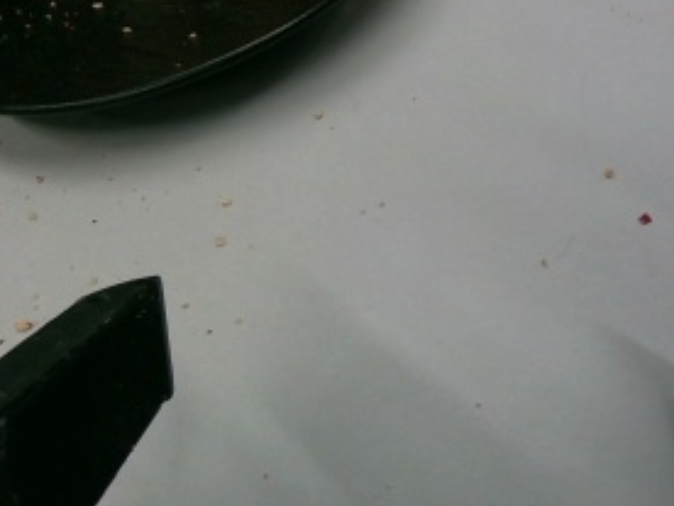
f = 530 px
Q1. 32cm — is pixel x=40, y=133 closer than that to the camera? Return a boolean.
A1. true

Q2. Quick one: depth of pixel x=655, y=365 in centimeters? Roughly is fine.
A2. approximately 10cm

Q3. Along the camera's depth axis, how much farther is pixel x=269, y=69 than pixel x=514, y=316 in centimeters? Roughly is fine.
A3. approximately 7cm

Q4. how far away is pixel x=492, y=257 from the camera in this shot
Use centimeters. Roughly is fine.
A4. approximately 12cm

